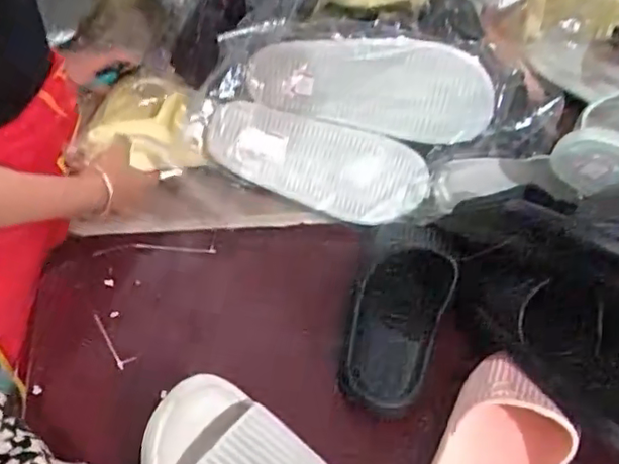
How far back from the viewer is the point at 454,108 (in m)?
0.748

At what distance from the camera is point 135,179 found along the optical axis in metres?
0.754

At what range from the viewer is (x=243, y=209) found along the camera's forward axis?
2.583 ft

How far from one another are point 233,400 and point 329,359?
168 millimetres

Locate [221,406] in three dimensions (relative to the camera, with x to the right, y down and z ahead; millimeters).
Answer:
(-73, 144, 508)

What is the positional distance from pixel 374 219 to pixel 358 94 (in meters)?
0.158

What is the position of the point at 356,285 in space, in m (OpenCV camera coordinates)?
(0.053, 0.060, 0.696)

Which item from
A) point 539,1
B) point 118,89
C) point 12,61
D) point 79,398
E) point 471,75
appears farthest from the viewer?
point 539,1

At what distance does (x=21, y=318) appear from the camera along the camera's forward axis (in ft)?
2.102

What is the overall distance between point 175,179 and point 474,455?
45.8 centimetres

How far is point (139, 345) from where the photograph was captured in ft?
2.110

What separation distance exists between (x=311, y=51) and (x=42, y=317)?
43.9cm

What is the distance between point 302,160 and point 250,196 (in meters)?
0.079

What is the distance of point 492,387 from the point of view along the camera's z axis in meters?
0.600

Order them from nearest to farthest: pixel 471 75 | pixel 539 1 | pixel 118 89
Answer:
pixel 471 75 → pixel 118 89 → pixel 539 1

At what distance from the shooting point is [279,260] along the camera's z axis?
750 mm

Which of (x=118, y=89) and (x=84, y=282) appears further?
(x=118, y=89)

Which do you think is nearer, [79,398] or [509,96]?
[79,398]

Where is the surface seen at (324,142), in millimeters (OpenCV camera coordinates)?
(19, -113, 788)

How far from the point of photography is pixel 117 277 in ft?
2.263

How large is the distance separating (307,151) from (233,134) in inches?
3.79

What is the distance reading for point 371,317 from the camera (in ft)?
2.206

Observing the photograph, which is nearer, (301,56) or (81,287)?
(81,287)
